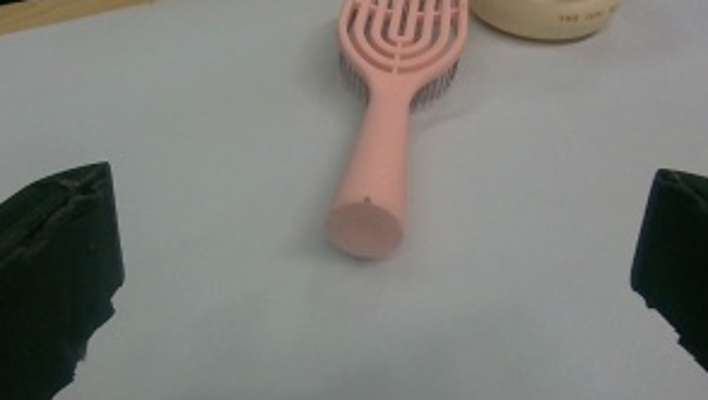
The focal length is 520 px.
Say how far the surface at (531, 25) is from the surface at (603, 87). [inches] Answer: I get 2.4 in.
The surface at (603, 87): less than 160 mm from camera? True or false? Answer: false
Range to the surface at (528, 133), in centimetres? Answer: Roughly 28.3 cm from the viewpoint.
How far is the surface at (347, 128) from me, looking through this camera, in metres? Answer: Close to 0.281 m.
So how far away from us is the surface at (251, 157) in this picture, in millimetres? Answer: I'd estimate 264 mm.
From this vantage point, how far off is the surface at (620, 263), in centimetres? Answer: Approximately 22.6 cm.
